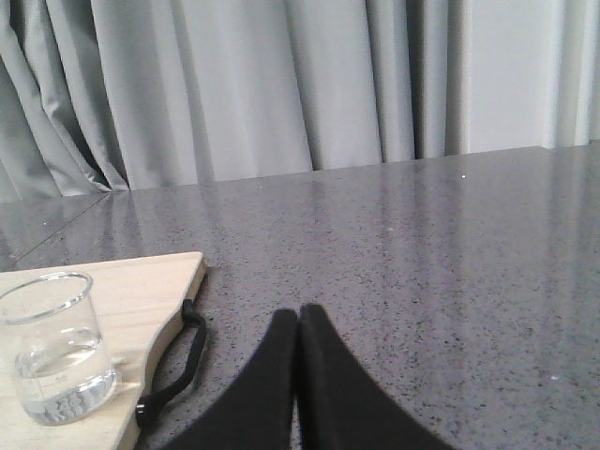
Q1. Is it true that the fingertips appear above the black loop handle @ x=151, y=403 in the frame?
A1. yes

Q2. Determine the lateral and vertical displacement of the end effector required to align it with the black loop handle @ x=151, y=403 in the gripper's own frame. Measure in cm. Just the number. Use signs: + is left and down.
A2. [7.8, 10.5]

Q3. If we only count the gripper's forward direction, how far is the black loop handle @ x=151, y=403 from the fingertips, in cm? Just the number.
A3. 9.3

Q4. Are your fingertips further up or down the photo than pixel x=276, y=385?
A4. up

